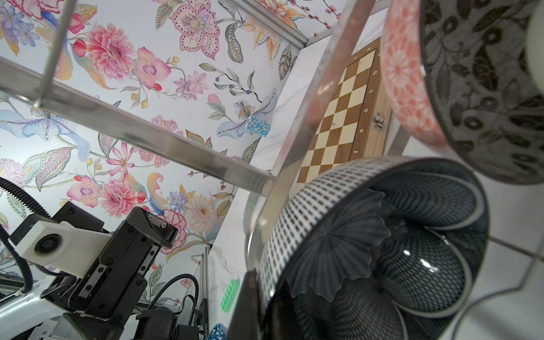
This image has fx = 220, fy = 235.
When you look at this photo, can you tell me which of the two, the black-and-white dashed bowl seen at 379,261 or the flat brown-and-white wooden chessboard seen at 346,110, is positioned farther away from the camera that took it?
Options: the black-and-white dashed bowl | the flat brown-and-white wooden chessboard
the flat brown-and-white wooden chessboard
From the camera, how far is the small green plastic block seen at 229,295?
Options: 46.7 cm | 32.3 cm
46.7 cm
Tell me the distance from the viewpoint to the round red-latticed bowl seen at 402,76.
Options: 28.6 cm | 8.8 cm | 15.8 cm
8.8 cm
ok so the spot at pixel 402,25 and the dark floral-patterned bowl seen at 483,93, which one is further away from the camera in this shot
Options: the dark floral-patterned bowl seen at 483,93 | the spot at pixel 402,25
the dark floral-patterned bowl seen at 483,93
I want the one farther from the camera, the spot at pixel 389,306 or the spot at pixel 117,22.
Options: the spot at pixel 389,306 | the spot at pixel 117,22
the spot at pixel 117,22
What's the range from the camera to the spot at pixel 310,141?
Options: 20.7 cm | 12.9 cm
12.9 cm
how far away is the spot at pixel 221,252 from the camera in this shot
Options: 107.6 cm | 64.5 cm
64.5 cm
